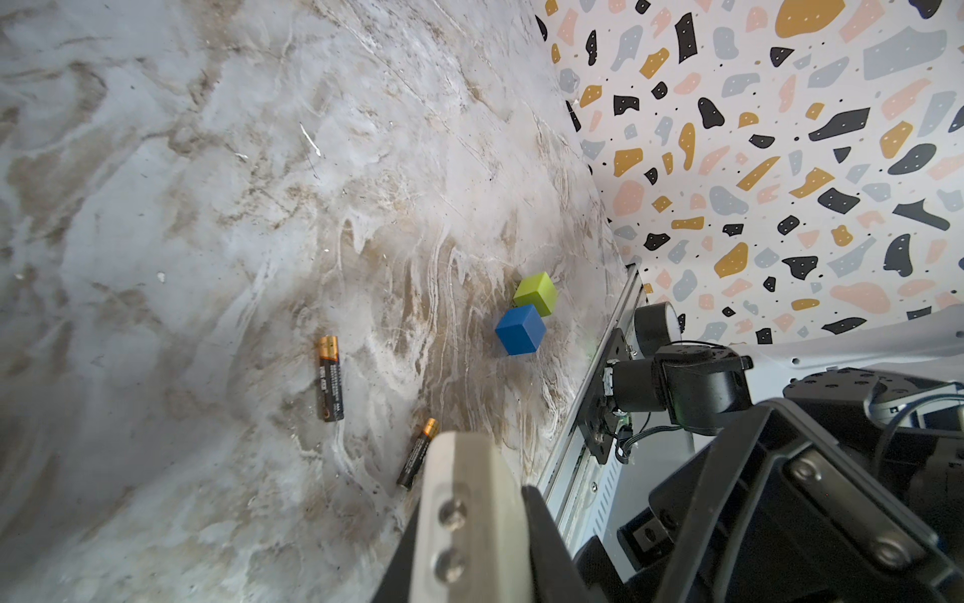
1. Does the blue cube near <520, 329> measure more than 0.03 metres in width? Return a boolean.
true
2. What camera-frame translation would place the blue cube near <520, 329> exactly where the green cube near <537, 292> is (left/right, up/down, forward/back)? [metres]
0.020 right, 0.032 up, 0.027 forward
